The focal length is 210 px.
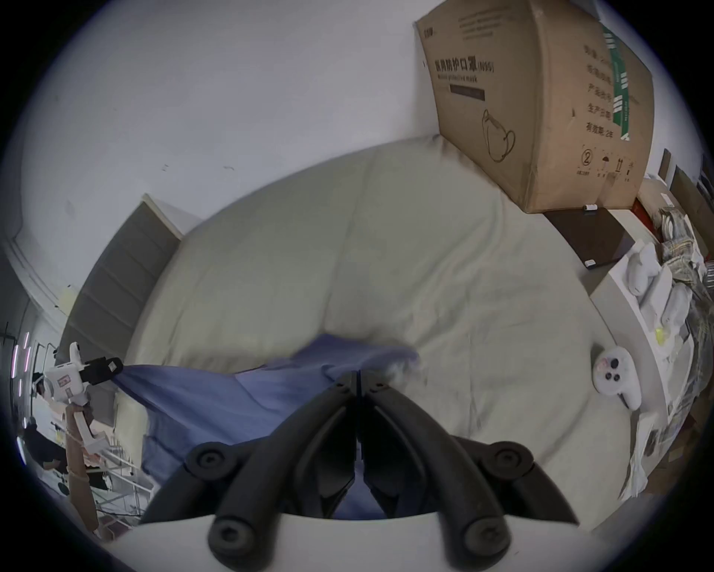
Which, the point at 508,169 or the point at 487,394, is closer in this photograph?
the point at 487,394

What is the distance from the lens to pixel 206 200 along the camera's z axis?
0.869 meters

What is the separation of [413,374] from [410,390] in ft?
0.066

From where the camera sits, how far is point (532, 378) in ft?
0.608

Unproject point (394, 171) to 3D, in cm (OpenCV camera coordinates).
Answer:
(11.0, -33.4, 54.8)

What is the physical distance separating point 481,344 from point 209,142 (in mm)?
1148

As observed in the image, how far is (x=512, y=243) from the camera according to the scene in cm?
30.0

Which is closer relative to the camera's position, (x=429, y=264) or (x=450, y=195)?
(x=429, y=264)

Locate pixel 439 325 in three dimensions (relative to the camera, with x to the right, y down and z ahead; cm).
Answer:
(11.1, 5.3, 26.7)

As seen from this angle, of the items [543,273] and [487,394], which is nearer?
[487,394]

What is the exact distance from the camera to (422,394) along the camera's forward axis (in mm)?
226

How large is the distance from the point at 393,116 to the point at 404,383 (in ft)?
2.885

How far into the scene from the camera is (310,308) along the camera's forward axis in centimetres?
34.9

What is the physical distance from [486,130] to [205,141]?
1053mm

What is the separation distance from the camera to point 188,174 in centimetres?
73.1

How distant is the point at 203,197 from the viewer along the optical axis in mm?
850

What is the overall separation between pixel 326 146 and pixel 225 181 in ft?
1.695

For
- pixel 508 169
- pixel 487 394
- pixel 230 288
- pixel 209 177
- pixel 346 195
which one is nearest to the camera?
pixel 487 394

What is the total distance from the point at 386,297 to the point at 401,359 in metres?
0.098

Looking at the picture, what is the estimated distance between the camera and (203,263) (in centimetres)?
60.7

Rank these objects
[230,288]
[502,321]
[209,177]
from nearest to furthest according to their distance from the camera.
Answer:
1. [502,321]
2. [230,288]
3. [209,177]

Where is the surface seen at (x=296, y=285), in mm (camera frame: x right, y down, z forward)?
(-113, -1, 389)

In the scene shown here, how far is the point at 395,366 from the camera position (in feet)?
0.837
